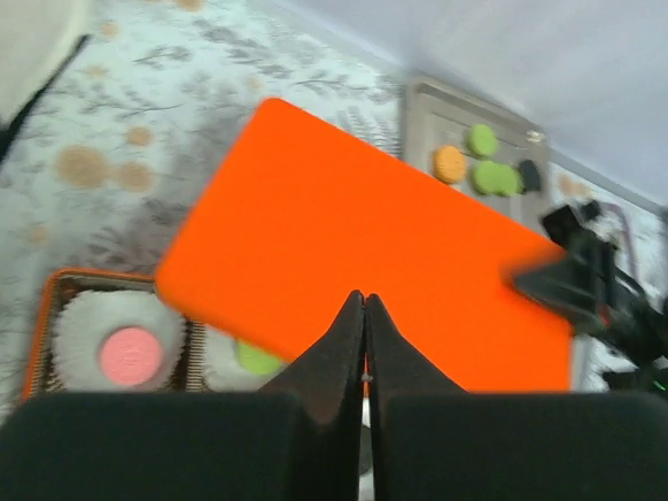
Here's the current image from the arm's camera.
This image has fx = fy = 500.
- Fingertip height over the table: 12.6 in
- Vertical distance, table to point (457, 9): 4.4 in
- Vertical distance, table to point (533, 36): 5.3 in
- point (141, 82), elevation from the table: 0.0 in
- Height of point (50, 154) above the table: 0.0 in
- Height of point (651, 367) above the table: 6.9 in
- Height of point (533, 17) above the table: 6.1 in
